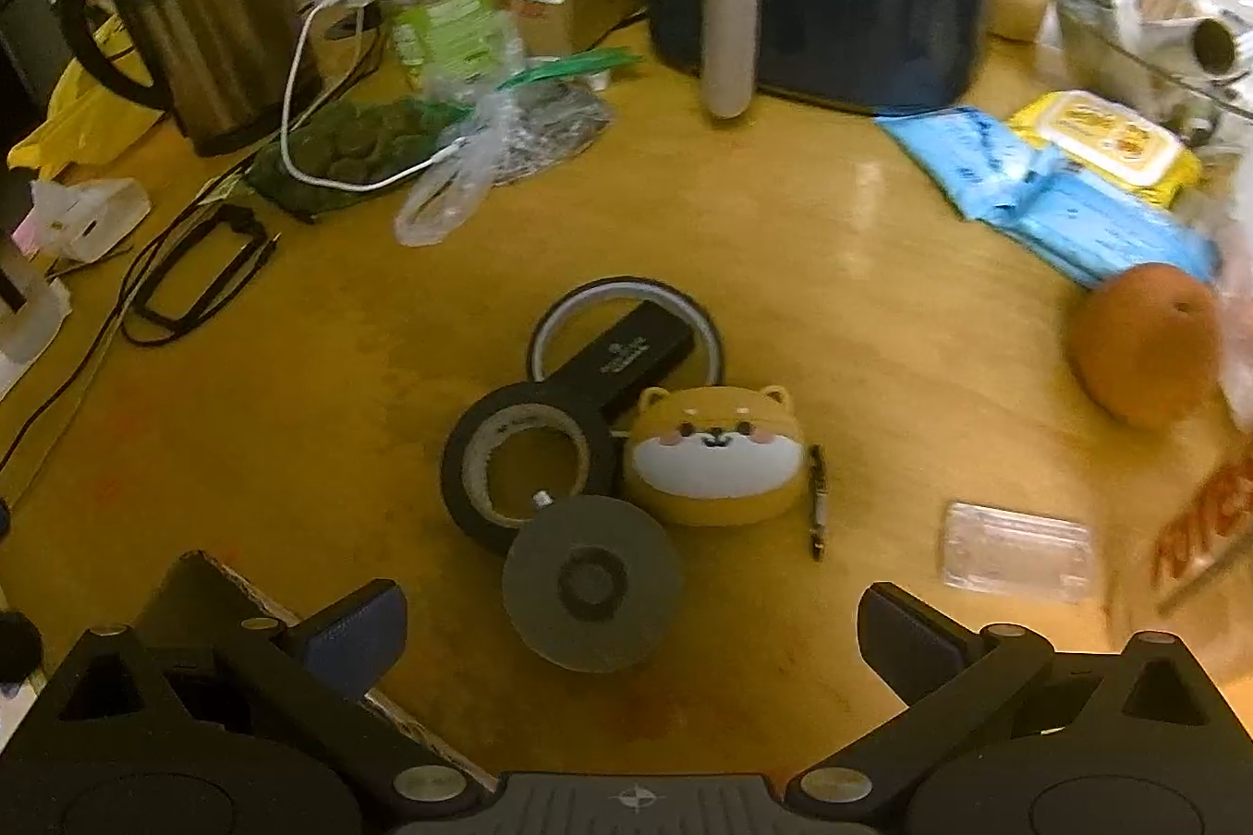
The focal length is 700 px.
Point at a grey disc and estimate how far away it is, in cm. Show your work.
Location: (591, 581)
Edges: (509, 548), (674, 619)
Apparent size = sqrt((674 - 509)^2 + (619 - 548)^2) = 180 px
True size ≈ 5.8 cm
Depth = focal length * true size / apparent size = 700 * 5.8 / 180 = 22.6 cm
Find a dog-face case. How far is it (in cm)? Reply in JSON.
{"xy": [719, 453], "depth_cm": 24.7}
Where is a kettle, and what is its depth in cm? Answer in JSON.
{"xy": [190, 10], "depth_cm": 43.2}
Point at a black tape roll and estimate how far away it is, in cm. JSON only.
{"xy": [526, 468], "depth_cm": 29.7}
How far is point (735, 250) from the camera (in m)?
0.37
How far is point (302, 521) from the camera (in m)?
0.30
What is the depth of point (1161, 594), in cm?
19.0
